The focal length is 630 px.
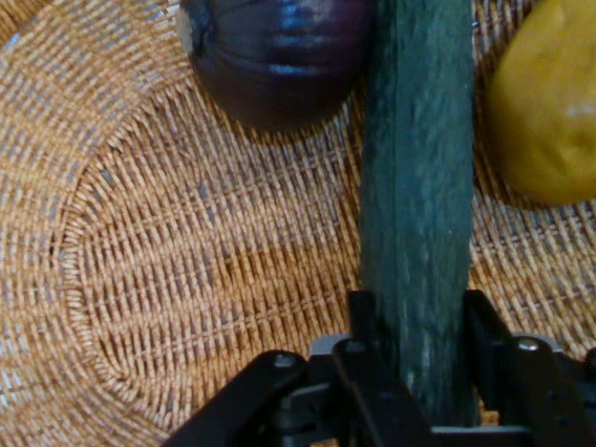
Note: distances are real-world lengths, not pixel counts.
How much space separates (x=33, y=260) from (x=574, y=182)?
230 mm

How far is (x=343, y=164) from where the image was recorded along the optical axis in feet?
0.920

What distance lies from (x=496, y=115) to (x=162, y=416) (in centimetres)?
18.7

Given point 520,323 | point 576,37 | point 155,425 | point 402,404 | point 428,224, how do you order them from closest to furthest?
point 402,404 → point 428,224 → point 576,37 → point 520,323 → point 155,425

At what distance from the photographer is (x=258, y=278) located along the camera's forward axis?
28.2 cm

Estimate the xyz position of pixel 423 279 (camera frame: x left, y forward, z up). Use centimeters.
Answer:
(-3.3, 16.7, -1.5)

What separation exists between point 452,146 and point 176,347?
6.46 inches

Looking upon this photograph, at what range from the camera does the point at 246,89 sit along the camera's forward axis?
0.791 feet

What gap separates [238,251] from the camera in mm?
286

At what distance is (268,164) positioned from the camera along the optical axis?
0.288 metres

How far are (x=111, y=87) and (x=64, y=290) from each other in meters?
0.096

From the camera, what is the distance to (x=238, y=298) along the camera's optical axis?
0.281m

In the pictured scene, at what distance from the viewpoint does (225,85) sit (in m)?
0.244

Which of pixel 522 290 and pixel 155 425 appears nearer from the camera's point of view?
pixel 522 290

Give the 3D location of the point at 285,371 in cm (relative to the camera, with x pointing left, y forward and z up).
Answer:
(0.2, 13.2, -3.1)

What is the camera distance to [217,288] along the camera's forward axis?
28.4cm

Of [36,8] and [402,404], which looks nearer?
[402,404]

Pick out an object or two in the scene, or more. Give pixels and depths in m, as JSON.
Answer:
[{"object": "long dark green cucumber", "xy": [418, 176], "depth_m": 0.175}, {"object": "brownish-yellow potato", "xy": [567, 92], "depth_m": 0.217}, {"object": "dark purple onion", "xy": [275, 41], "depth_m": 0.228}, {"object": "wicker basket", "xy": [152, 239], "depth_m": 0.296}]
